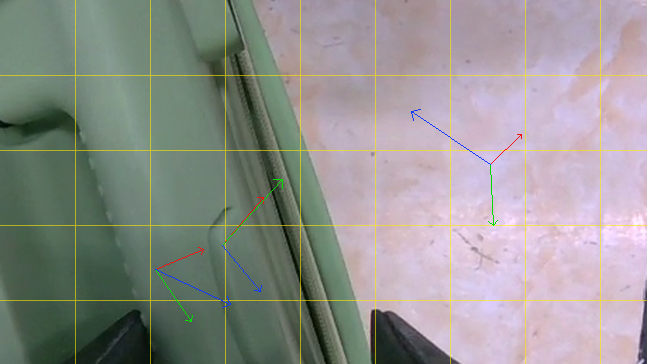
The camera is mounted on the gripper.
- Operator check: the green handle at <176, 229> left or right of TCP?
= left
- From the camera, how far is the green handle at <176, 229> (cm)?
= 13.0
